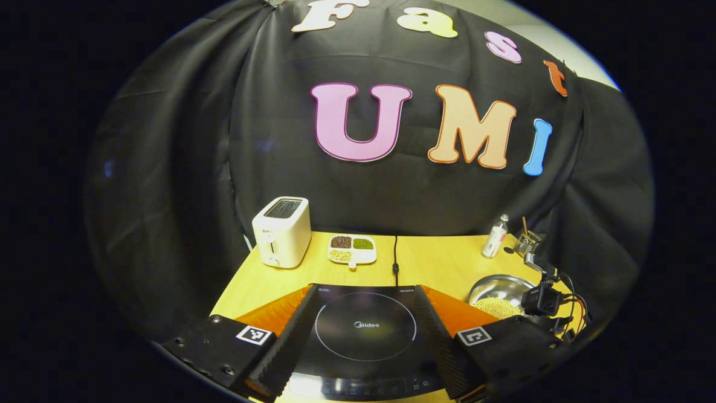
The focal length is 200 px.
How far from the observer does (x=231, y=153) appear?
1.930ft

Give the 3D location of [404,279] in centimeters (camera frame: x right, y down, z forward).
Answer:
(12.5, 24.1, 47.7)

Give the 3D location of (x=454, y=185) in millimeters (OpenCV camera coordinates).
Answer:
(331, -63, 607)

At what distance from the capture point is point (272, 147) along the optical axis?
0.58 m

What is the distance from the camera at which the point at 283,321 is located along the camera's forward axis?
0.09 metres

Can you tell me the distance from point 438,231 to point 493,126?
492 millimetres

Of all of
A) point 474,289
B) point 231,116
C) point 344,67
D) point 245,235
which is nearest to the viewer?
point 474,289

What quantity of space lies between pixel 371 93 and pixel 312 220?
53.0 centimetres

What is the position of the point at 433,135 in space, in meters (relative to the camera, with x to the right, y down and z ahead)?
(0.233, -0.237, 0.538)

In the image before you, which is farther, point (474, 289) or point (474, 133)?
point (474, 133)

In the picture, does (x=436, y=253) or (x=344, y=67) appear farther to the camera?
(x=436, y=253)

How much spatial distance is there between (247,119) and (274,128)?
12.4 cm

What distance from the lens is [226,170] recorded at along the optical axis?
1.977 ft

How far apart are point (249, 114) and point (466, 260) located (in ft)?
3.08

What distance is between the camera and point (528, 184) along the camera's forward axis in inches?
22.92

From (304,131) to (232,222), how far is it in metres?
0.51

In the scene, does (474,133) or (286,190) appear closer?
(474,133)

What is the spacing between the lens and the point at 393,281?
47.0 cm

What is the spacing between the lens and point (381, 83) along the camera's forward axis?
1.573 feet

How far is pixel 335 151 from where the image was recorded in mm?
583

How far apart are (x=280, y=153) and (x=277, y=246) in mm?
347

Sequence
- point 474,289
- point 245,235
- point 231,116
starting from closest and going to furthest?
point 474,289 < point 231,116 < point 245,235

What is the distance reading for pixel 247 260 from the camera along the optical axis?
490 mm
